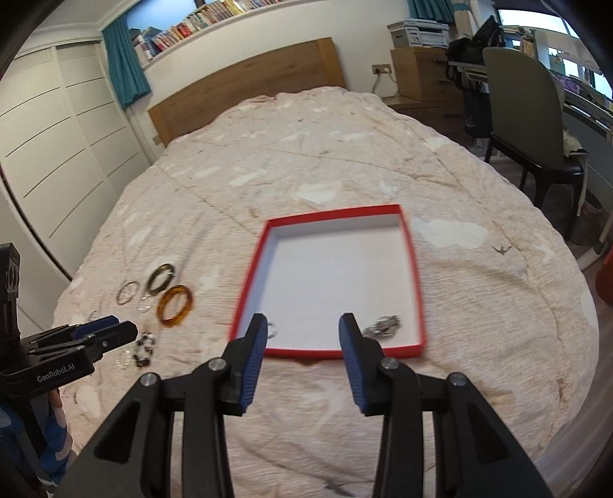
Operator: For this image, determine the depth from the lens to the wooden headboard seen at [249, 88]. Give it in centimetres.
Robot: 139 cm
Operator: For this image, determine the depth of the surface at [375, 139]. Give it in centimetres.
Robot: 58 cm
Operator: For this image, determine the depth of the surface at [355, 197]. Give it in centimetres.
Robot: 41 cm
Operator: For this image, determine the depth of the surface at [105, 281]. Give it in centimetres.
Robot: 47 cm
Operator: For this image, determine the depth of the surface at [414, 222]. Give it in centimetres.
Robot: 32 cm
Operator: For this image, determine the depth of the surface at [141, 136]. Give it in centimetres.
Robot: 154 cm
